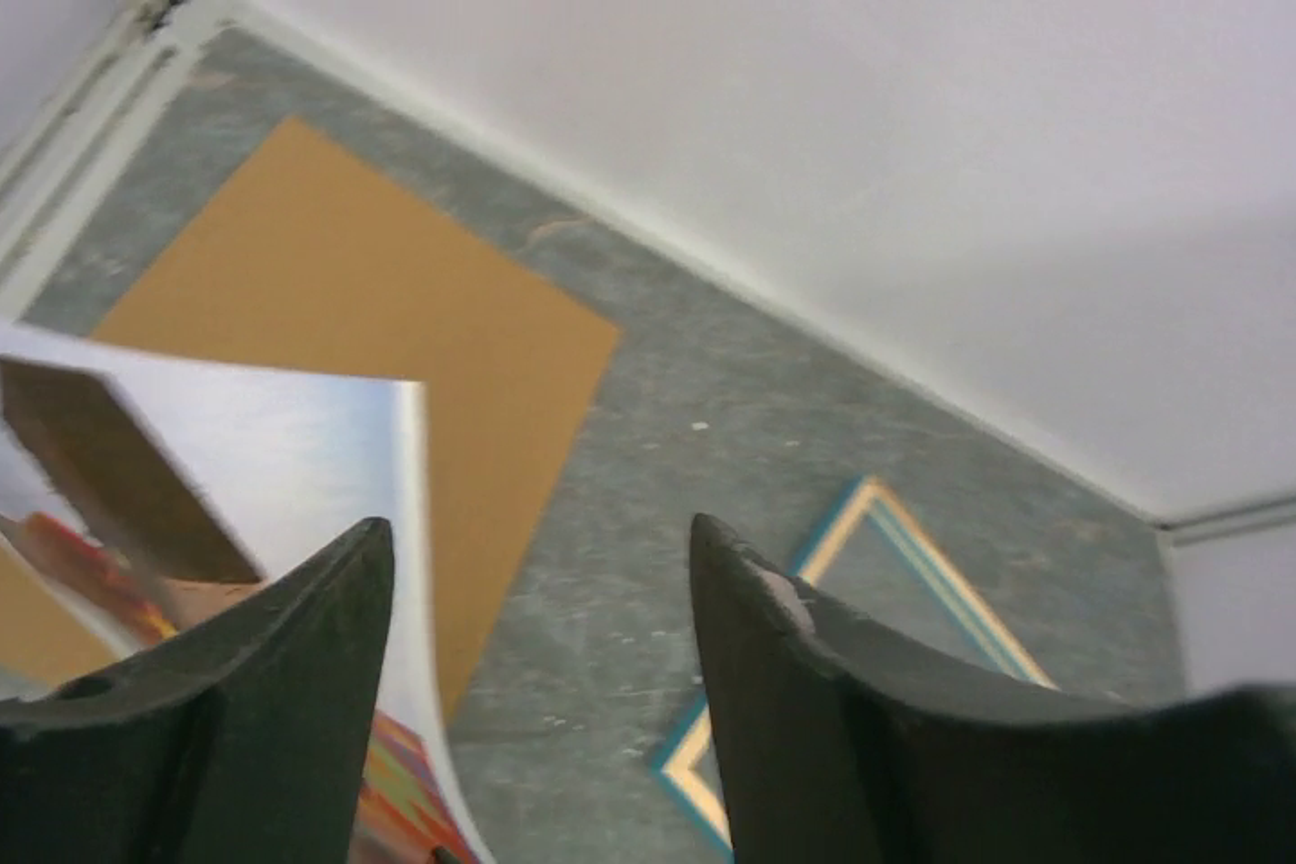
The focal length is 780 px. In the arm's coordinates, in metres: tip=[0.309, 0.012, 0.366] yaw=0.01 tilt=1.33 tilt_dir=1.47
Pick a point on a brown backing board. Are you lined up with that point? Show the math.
Brown backing board: pixel (321, 278)
Where the gripper would land if lowered straight down: (286, 699)
Error right in the image ≈ -0.012 m (as if seen from straight overhead; perspective puts the point's pixel right of the landing spot)
Error up in the image ≈ 0.278 m
Image right, in the arm's axes = (cos(yaw), sin(yaw)) = (cos(0.01), sin(0.01)) = (1.000, 0.010)
Image up, in the arm's axes = (-sin(yaw), cos(yaw)) = (-0.010, 1.000)
Move = error right × image right + error up × image up = -0.012 × (1.000, 0.010) + 0.278 × (-0.010, 1.000) = (-0.015, 0.278) m
Goal = tip + move = (0.309, 0.012) + (-0.015, 0.278) = (0.294, 0.290) m
Distance to move = √((-0.015)² + 0.278²) = 0.278 m
Lined up (within 0.02 m)? 0.278 ≥ 0.02, so no
